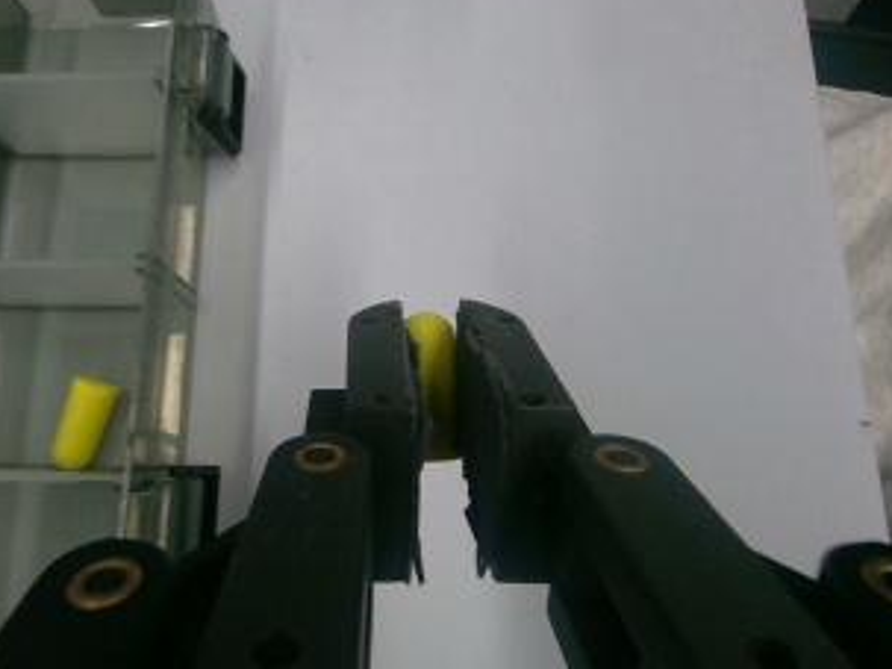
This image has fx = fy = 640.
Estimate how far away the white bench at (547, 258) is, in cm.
19.0
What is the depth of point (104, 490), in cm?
17.9
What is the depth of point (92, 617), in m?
0.052
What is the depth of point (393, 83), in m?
0.203
